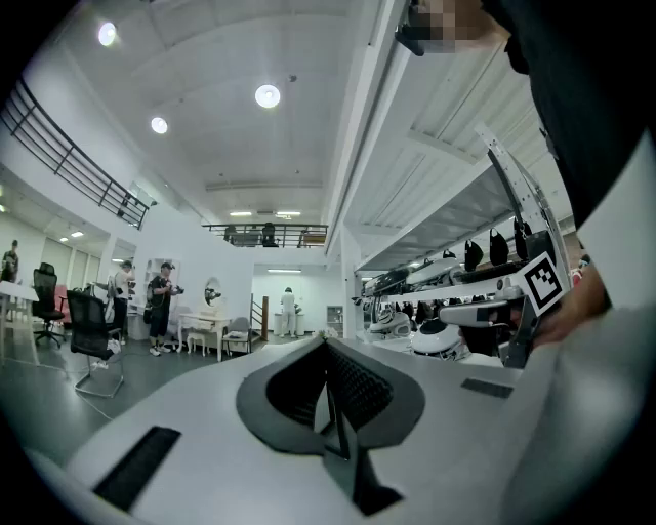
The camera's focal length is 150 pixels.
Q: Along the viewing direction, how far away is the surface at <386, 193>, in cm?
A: 212.1 centimetres or so.
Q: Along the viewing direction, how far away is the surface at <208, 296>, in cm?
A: 279.6 centimetres or so.
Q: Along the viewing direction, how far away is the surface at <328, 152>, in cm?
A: 470.3 centimetres or so.
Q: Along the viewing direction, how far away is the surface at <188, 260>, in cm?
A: 288.3 centimetres or so.
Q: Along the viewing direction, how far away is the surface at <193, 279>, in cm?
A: 281.1 centimetres or so.
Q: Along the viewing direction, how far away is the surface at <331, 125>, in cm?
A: 364.0 centimetres or so.
